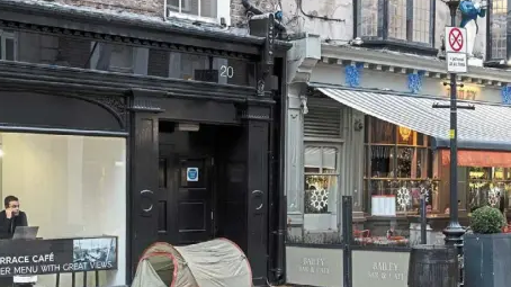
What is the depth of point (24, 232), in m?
10.711
